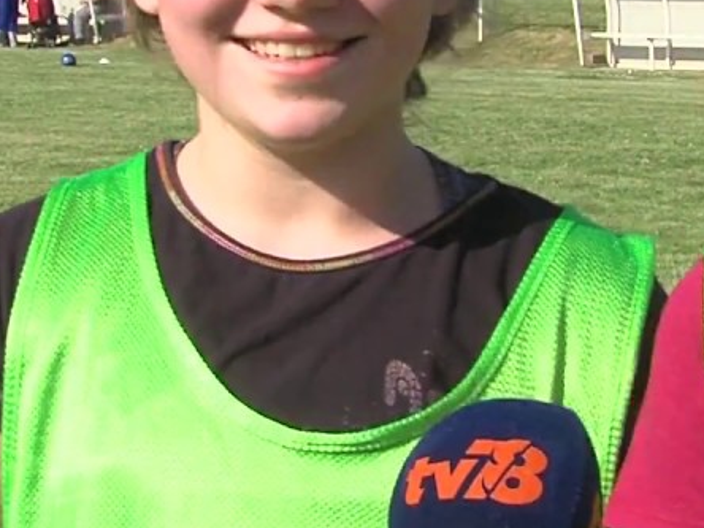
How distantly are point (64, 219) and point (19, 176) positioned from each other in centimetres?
1039

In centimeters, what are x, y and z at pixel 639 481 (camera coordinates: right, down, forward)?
(26, 20, 185)

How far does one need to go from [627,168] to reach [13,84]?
10752mm

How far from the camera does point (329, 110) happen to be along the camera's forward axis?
202 centimetres

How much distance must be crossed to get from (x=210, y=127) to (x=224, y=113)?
75mm

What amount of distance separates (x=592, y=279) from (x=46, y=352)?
56 cm

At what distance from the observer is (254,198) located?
2.13 metres

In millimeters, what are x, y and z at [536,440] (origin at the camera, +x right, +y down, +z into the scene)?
(121, 115, 1329)

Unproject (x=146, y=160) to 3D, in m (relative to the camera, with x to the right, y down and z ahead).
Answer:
(-0.22, -0.11, 2.23)

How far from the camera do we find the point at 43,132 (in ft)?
51.4

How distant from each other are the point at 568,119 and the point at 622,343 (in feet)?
48.3

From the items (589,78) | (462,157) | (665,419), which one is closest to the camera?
(665,419)

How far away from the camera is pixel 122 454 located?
2.03m

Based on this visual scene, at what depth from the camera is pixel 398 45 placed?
2040mm

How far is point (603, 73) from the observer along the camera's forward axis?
25.2 meters

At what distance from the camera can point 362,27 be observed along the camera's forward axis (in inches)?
79.0

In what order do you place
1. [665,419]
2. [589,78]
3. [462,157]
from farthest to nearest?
[589,78]
[462,157]
[665,419]

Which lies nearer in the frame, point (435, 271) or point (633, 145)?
point (435, 271)

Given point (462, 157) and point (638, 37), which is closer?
point (462, 157)

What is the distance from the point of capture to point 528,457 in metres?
1.30

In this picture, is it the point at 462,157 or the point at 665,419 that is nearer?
the point at 665,419

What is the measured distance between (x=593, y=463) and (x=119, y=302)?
2.75 feet

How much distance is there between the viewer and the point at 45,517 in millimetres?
2046
